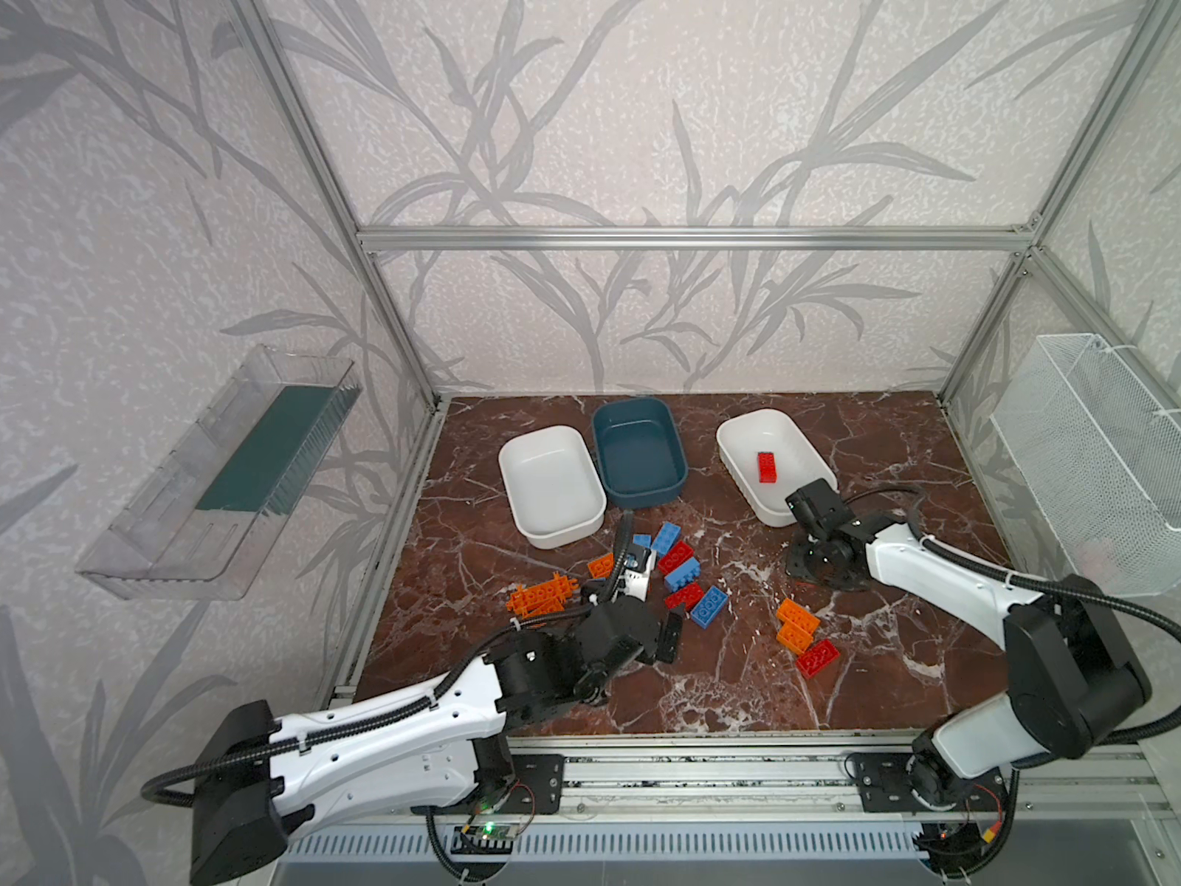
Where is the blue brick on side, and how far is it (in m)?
(680, 577), 0.925 m
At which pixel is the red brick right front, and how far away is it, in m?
(810, 661), 0.845 m
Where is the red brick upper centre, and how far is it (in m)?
(681, 551), 0.964 m
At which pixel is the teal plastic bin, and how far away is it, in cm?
(643, 452), 109.9 cm
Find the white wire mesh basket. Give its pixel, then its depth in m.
(1151, 524), 0.616 m
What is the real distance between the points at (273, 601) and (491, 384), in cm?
61.1
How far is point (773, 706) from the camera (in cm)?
82.0
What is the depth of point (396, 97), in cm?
80.6
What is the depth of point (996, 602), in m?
0.485
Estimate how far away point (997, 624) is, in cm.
48.7
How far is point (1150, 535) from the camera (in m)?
0.619
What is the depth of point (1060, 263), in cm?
92.8
